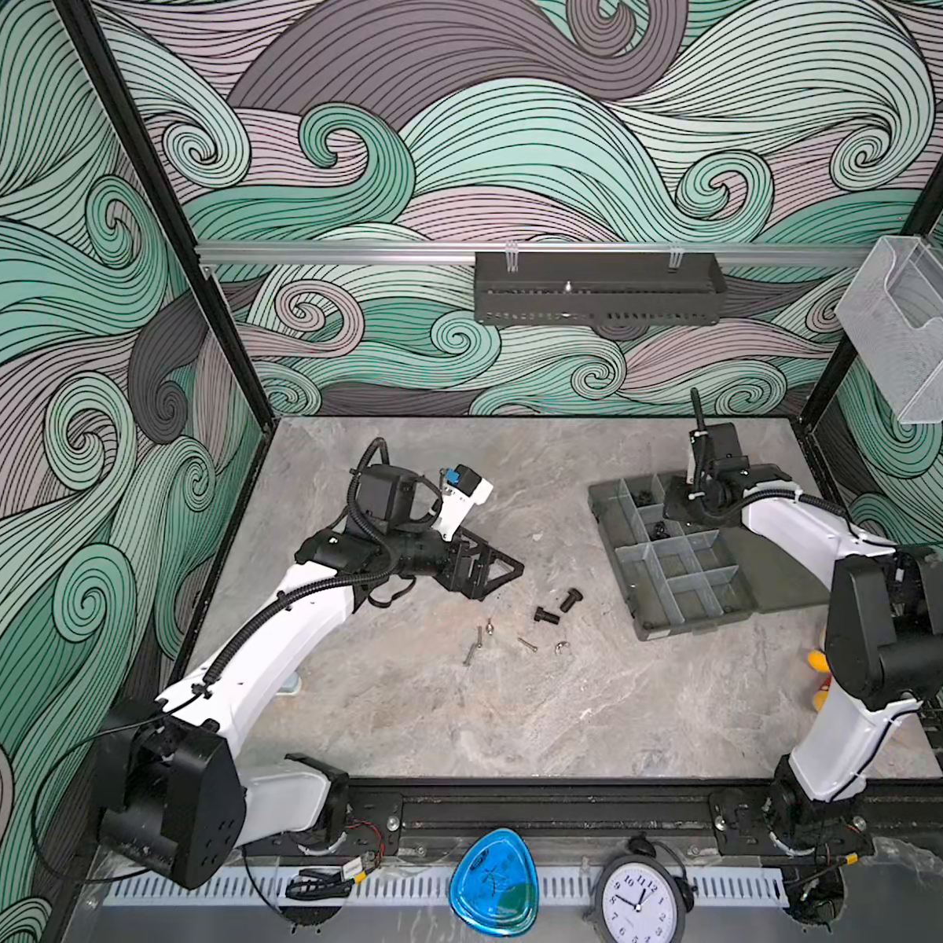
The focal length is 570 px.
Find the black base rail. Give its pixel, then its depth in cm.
(559, 822), 76.1 cm
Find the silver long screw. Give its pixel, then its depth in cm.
(480, 629), 93.2 cm
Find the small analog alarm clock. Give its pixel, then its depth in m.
(643, 894), 0.680 m
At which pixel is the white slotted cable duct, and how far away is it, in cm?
(563, 889), 71.1 cm
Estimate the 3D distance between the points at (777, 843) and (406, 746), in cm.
50.4
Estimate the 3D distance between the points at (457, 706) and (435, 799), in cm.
12.4
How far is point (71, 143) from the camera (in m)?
0.730
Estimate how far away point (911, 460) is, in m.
0.972
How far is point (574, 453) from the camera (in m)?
1.182
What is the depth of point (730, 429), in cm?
77.2
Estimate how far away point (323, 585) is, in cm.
52.9
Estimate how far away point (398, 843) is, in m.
0.732
